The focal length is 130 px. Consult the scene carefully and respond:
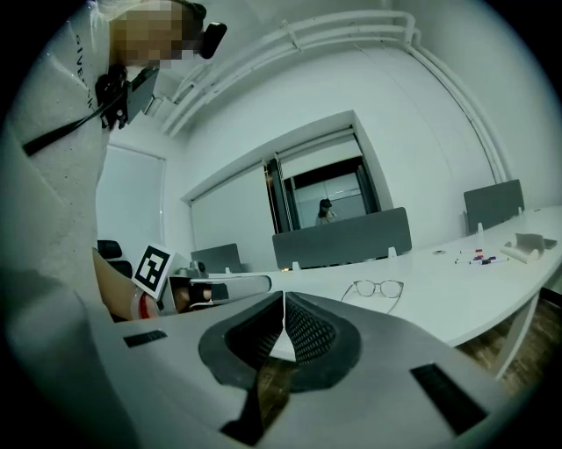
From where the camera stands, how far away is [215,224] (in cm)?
147.3

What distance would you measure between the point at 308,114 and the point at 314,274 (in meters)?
1.204

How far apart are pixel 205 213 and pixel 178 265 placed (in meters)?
1.670

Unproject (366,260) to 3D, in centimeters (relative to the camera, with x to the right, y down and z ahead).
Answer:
(48.2, 20.2, 68.3)

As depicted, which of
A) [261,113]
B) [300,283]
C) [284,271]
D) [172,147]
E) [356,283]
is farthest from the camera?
[172,147]

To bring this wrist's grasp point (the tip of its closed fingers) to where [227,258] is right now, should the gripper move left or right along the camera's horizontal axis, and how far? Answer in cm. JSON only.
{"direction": "left", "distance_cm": 48.1}

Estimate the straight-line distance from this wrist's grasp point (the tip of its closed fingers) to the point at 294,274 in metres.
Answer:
0.737

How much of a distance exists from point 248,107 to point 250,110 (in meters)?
0.073

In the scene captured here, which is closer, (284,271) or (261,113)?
(284,271)

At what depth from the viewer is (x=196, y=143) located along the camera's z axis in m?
1.561

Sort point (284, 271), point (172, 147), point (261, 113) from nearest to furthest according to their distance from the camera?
point (284, 271) < point (261, 113) < point (172, 147)

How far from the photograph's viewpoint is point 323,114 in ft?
2.772

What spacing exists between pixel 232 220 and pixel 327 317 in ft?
4.663

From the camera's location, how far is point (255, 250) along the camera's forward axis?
124.0cm

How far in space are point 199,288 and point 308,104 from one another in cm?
138.3

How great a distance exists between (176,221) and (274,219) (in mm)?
1405

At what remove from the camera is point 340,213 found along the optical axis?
1290 mm

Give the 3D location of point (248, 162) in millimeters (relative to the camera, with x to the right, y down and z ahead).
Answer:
(-346, -634, 1250)

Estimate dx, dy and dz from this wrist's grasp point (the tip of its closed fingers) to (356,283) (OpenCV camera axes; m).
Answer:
(0.300, 0.180, 0.357)

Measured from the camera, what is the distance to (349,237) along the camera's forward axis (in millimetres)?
705

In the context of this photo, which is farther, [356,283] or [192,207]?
[192,207]

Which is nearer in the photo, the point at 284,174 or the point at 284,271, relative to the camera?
the point at 284,271

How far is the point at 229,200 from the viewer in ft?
4.549

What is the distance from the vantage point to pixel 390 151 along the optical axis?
2.165 ft

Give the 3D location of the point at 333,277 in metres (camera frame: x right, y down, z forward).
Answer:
(0.240, 0.252, 0.593)

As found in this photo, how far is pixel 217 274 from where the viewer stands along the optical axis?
1098 mm

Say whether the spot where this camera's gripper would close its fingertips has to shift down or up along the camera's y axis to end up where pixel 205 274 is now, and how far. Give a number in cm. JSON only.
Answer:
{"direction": "down", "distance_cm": 3.1}
